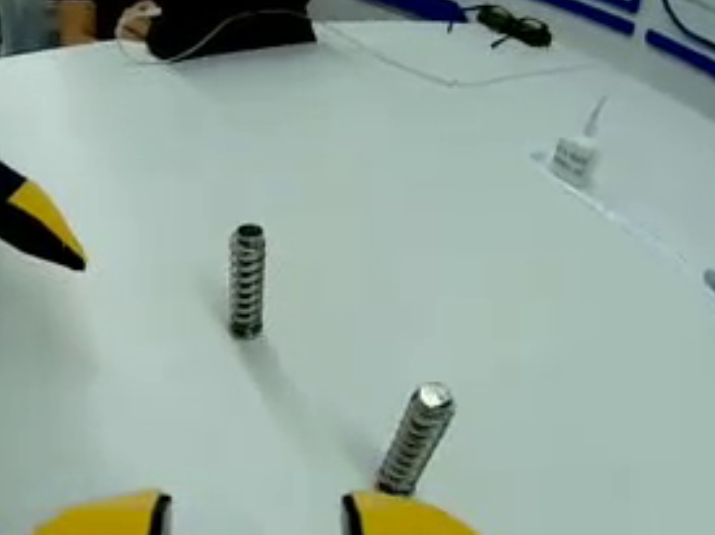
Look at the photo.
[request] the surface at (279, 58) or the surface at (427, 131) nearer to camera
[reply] the surface at (427, 131)
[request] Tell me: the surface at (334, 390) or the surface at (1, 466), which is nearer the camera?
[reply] the surface at (1, 466)
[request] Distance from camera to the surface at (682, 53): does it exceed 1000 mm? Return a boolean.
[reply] true
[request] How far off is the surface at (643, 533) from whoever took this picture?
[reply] approx. 197 mm
